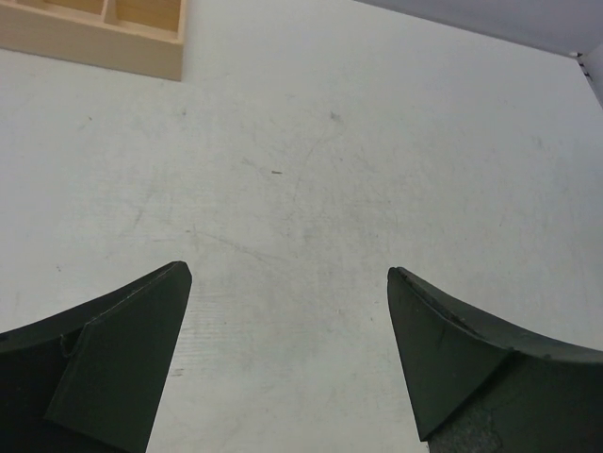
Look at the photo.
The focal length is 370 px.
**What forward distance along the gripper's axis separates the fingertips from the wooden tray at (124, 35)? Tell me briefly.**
304 millimetres more.

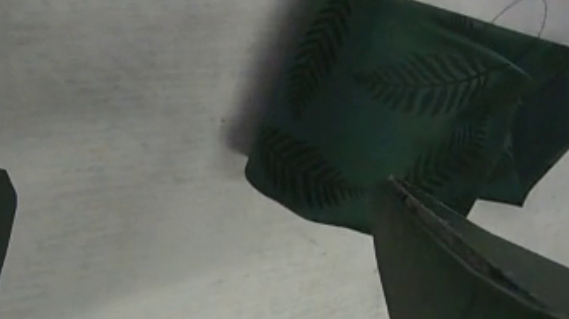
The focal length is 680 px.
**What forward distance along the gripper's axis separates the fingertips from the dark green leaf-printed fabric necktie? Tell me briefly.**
43 millimetres more.

